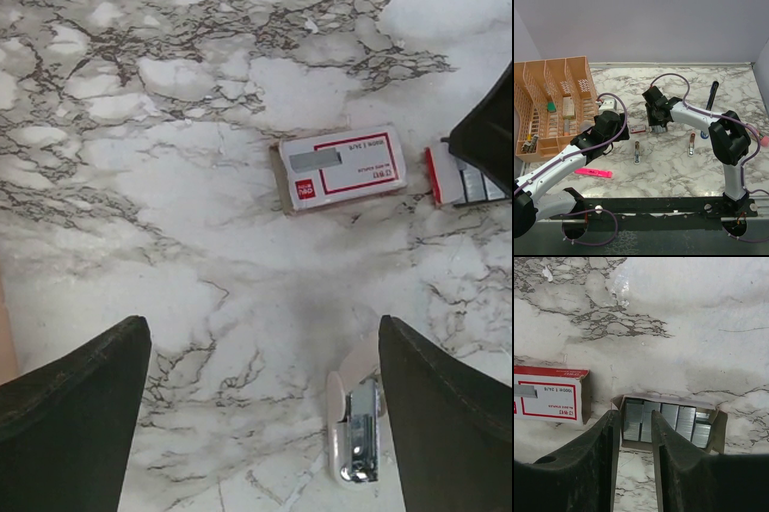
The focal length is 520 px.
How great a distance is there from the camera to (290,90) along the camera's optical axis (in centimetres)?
29.0

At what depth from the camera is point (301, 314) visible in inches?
11.12

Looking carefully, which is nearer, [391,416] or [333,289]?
[391,416]

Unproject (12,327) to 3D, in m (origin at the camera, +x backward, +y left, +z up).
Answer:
(-0.258, 0.118, -0.035)

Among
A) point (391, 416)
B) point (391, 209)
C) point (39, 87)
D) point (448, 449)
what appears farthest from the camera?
point (391, 209)

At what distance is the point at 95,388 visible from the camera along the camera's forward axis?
0.348 feet

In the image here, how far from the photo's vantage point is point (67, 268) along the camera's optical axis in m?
0.264

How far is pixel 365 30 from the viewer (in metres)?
0.300

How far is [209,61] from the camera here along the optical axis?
11.15 inches

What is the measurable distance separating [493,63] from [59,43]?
0.252m

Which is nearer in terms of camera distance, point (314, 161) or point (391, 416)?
point (391, 416)

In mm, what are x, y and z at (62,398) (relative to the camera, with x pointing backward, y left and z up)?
(-91, 33, -25)

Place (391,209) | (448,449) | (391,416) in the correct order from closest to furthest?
(448,449) → (391,416) → (391,209)

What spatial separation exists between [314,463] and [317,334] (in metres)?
0.070

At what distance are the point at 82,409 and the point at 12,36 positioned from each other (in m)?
0.236

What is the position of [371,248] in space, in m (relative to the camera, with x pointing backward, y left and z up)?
(-0.292, -0.066, 0.004)

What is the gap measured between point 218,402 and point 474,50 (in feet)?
0.849

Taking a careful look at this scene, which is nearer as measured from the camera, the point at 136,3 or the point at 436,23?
the point at 136,3

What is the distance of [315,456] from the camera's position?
279 millimetres

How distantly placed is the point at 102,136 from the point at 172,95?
43 mm

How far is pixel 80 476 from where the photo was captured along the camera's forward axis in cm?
9.9

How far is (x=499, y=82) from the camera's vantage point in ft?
0.719
